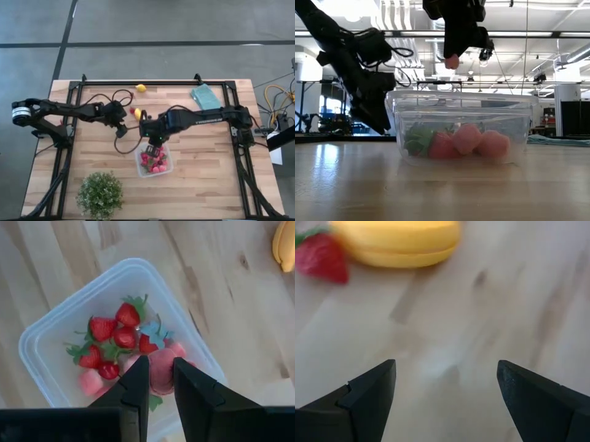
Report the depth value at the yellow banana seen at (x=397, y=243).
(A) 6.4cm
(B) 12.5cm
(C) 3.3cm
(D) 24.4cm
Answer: B
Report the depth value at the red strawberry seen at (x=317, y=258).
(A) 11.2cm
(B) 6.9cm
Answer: A
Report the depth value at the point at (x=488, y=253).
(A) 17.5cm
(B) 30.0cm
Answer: A
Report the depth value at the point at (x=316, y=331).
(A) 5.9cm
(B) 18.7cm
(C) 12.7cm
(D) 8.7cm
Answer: C
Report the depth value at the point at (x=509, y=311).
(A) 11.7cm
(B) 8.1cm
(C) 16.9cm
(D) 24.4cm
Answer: C
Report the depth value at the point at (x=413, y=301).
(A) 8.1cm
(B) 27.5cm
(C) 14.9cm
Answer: C
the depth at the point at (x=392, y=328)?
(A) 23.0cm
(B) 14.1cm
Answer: B
